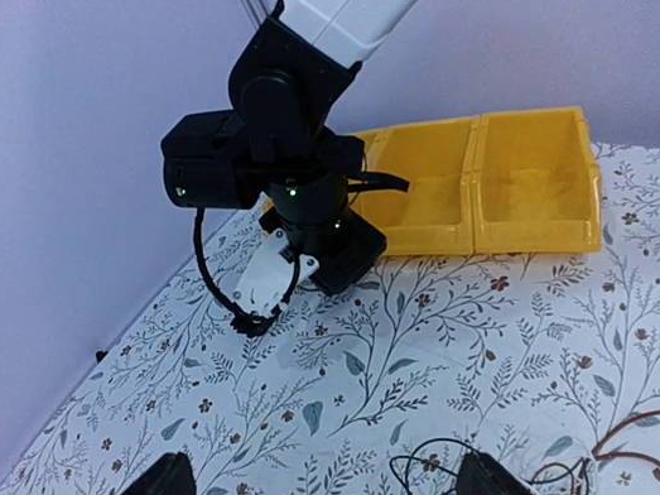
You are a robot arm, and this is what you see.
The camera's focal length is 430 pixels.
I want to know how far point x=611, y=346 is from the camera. 287 mm
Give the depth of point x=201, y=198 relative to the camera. 298 mm
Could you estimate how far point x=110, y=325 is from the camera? 578 mm
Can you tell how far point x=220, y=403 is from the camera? 402 mm
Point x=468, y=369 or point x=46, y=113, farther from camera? point x=46, y=113
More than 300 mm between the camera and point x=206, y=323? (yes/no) yes
